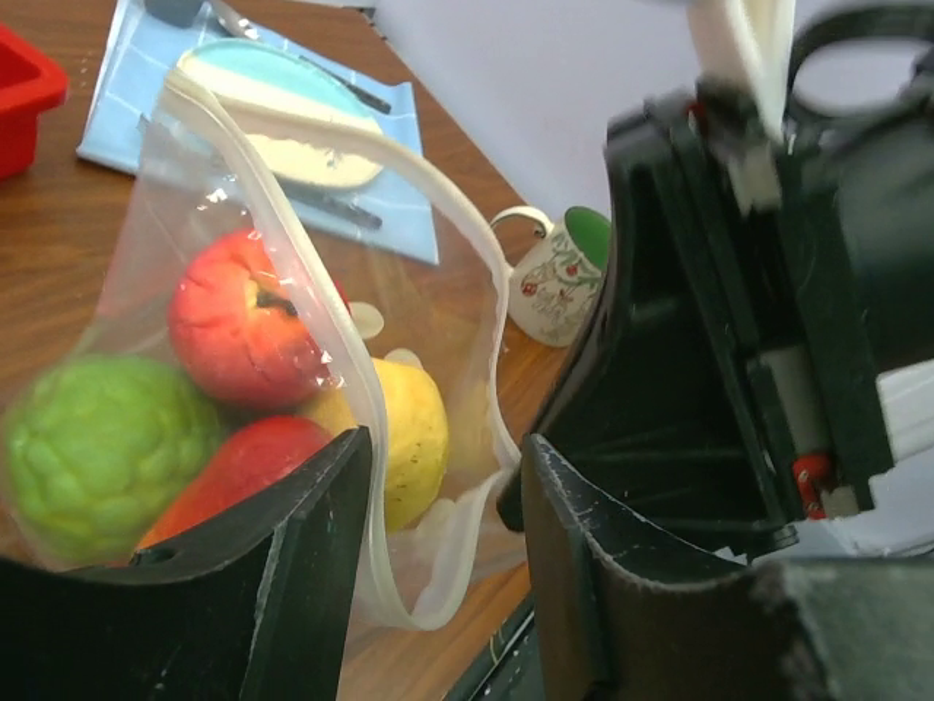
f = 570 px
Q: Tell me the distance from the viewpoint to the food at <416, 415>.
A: 24.4 centimeters
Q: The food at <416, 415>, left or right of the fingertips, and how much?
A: left by 1.7 centimeters
